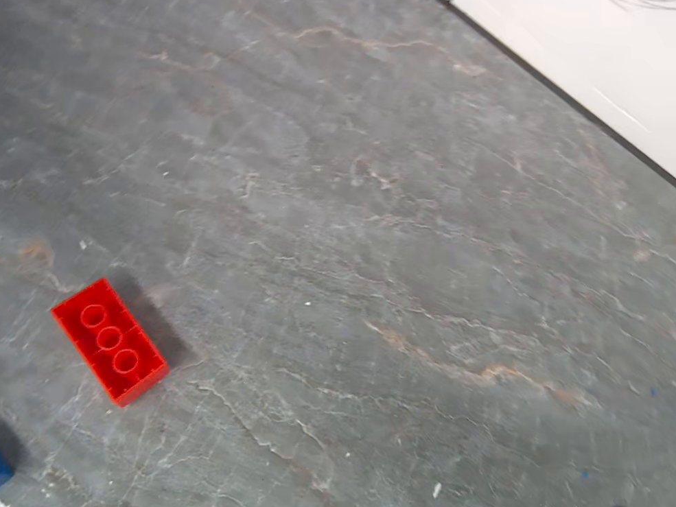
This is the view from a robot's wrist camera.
object length the red lego brick at pixel (119, 352) = 6.8cm
the red lego brick at pixel (119, 352) z-depth = 26.2cm
